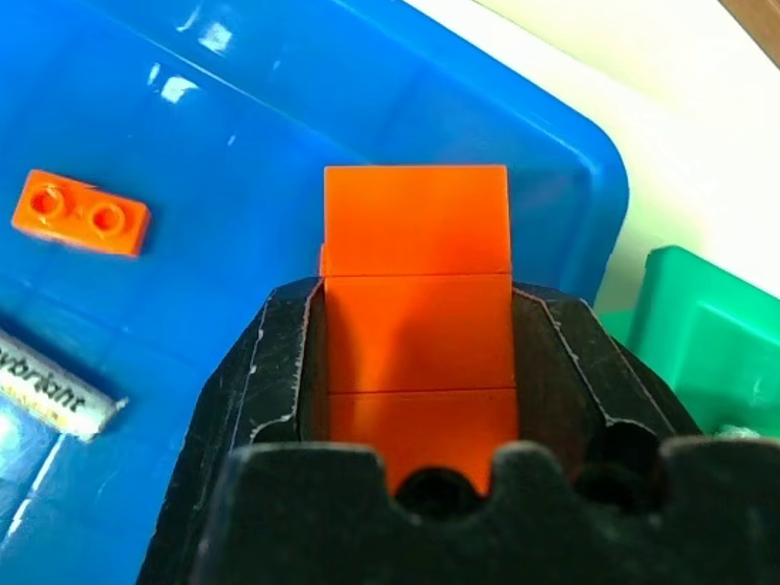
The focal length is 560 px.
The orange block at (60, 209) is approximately 1.7 cm in width.
